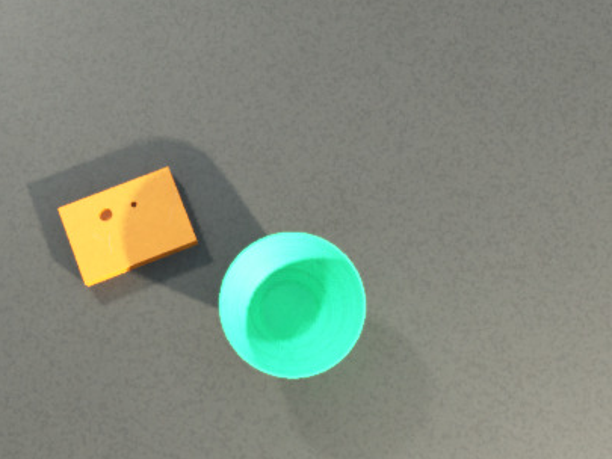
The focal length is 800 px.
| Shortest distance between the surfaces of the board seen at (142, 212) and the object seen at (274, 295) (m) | 0.049 meters |
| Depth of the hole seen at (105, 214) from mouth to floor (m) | 0.006 meters |
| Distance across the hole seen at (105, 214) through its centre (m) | 0.010 meters |
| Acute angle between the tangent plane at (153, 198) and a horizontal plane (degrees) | 0 deg |
